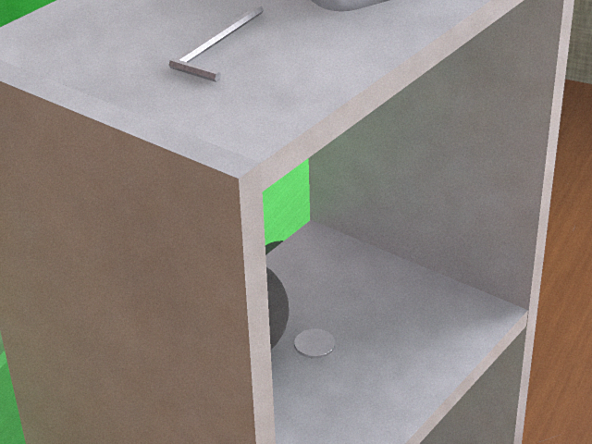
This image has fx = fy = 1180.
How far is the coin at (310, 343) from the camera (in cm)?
66.2
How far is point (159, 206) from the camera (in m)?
0.43
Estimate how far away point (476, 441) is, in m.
0.76
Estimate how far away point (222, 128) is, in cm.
42.0
